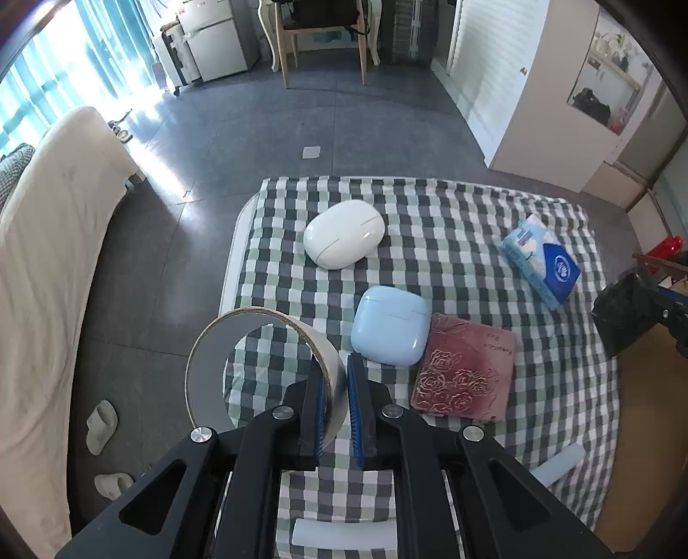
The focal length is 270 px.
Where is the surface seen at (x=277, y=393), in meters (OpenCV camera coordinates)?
(-0.038, 0.066, 0.164)

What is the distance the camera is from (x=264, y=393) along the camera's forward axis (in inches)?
6.47

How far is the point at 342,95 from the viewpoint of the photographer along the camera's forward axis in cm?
111.4

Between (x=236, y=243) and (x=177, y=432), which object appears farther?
(x=177, y=432)

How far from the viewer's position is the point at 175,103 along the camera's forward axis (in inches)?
53.22

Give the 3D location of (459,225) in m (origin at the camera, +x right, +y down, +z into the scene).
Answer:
(0.103, -0.057, 0.198)

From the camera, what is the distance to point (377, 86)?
3.759 feet

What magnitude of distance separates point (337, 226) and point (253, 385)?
12.5 centimetres

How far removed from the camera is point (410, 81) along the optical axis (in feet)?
3.872

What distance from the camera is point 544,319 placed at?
0.167 meters

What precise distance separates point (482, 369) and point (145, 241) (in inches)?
46.04

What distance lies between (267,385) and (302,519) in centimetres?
10.0

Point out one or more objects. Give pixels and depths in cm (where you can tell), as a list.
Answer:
- blue tissue pack [542, 260]: 16.4 cm
- sofa [43, 241]
- red rose-embossed wallet [465, 372]: 15.5 cm
- white oval case [344, 234]: 18.2 cm
- light blue case [390, 326]: 16.0 cm
- tape roll [207, 374]

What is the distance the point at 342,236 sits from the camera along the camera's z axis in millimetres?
182

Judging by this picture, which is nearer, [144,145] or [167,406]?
[167,406]

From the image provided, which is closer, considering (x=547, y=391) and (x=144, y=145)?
(x=547, y=391)

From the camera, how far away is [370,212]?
187mm

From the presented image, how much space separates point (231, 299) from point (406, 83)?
65.66 inches
